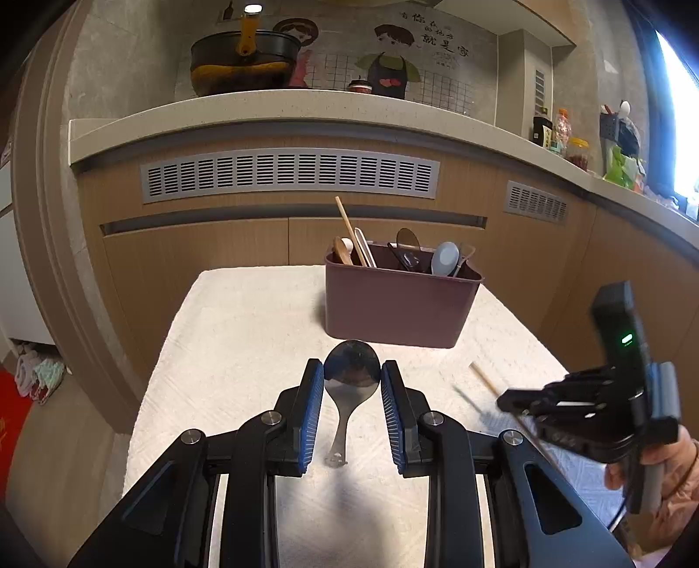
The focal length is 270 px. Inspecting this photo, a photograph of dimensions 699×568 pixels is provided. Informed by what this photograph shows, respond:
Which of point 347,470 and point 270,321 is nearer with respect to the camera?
point 347,470

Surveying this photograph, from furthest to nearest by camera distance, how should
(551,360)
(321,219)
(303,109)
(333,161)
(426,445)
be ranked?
1. (321,219)
2. (333,161)
3. (303,109)
4. (551,360)
5. (426,445)

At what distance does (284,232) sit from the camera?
0.491 meters

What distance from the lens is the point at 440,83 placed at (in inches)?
31.94

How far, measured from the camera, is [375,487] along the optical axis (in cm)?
17.8

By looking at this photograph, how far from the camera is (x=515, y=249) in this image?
610mm

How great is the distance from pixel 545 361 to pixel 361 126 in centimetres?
49.2

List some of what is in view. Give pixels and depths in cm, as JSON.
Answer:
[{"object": "metal spoon", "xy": [349, 385], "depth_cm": 12.2}, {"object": "maroon caddy", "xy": [400, 301], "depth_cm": 30.7}]

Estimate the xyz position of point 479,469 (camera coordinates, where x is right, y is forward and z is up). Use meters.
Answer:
(0.039, 0.062, -0.053)

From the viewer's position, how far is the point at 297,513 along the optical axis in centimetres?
15.2

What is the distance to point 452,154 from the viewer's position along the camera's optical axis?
46.3cm

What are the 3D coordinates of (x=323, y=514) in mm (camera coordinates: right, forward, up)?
(-21, 154, -167)

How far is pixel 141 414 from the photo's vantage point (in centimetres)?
19.6

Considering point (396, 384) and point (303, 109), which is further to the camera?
point (303, 109)

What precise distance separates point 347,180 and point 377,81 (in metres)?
0.702

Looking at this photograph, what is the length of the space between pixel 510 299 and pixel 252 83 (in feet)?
3.005

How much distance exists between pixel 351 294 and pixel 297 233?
24.8 cm

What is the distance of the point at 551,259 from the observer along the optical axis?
656mm
